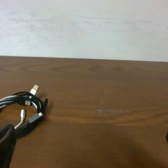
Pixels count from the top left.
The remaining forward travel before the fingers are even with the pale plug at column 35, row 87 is 26.9cm.
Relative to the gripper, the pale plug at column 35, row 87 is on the left.
